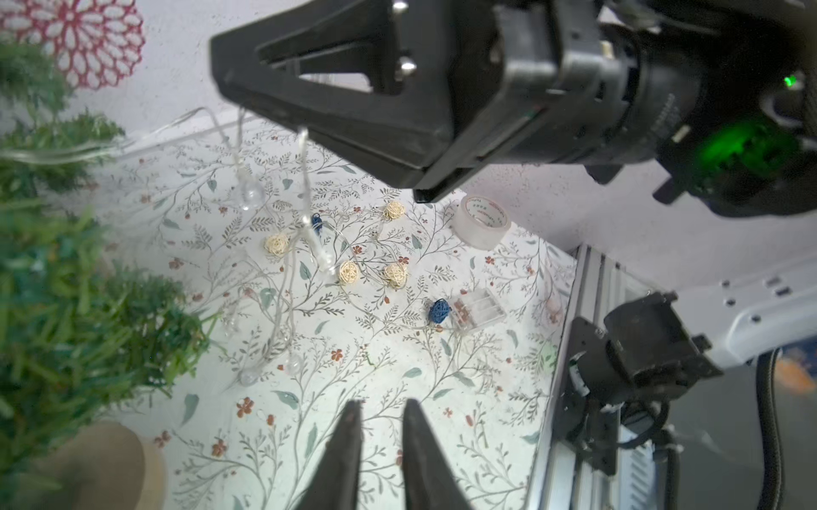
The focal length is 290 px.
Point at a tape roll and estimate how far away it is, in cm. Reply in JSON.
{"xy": [486, 229], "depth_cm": 48.5}
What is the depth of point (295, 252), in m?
0.414
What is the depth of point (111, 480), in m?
0.197
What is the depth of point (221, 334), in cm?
32.1
